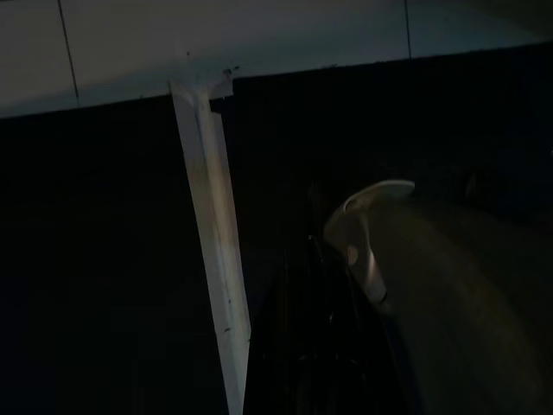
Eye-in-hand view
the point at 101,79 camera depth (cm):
55
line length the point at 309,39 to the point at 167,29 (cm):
23
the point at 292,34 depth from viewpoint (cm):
55
